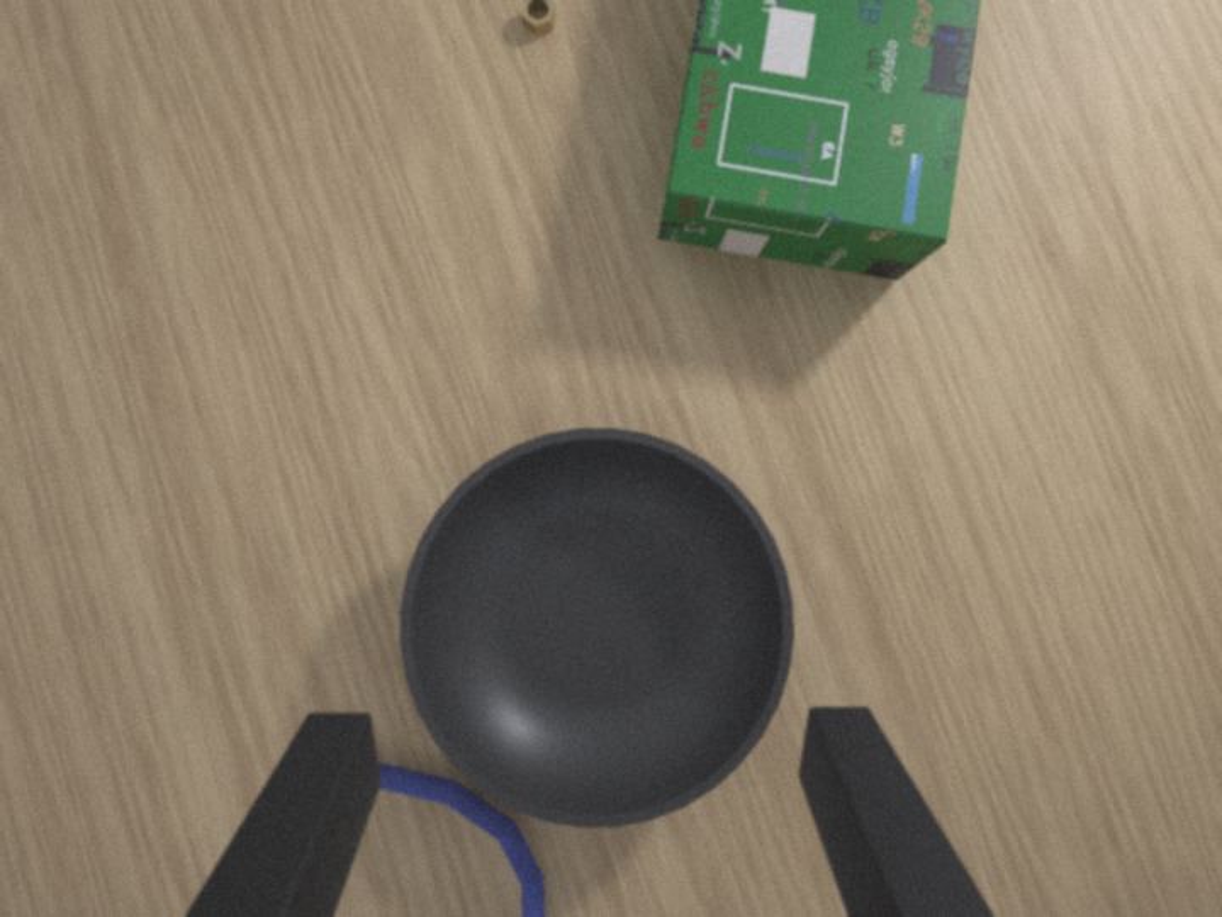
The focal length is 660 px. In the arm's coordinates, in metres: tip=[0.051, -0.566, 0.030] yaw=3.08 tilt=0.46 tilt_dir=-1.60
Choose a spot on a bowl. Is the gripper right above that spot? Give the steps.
Bowl: at (596, 627)
Going straight down, the gripper lands at: (598, 628)
Offset right in the picture: about 0.000 m
Offset up in the picture: about 0.000 m
Picture right, in the arm's axes = (cos(yaw), sin(yaw)) = (cos(3.08), sin(3.08)) = (-0.998, 0.062)
Picture up, in the arm's axes = (-sin(yaw), cos(yaw)) = (-0.062, -0.998)
Move = offset right * picture right + offset up * picture up = 0.000 * (-0.998, 0.062) + 0.000 * (-0.062, -0.998) = (0.000, 0.000) m
Goal = tip + move = (0.051, -0.566) + (0.000, 0.000) = (0.051, -0.566) m
Length of the move = sqrt(0.000^2 + 0.000^2) = 0.000 m
Lined up (within 0.02 m)? 0.000 < 0.02, so yes
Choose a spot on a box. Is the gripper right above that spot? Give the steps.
Box: at (822, 131)
Going straight down, the gripper lands at: (598, 628)
Offset right in the picture: about 0.062 m
Offset up in the picture: about 0.136 m
Picture right, in the arm's axes = (cos(yaw), sin(yaw)) = (cos(3.08), sin(3.08)) = (-0.998, 0.062)
Picture up, in the arm's axes = (-sin(yaw), cos(yaw)) = (-0.062, -0.998)
Move = offset right * picture right + offset up * picture up = 0.062 * (-0.998, 0.062) + 0.136 * (-0.062, -0.998) = (-0.070, -0.132) m
Goal = tip + move = (0.051, -0.566) + (-0.070, -0.132) = (-0.019, -0.698) m
Length of the move = sqrt((-0.070)^2 + (-0.132)^2) = 0.149 m
Lined up (within 0.02 m)? 0.149 >= 0.02, so no
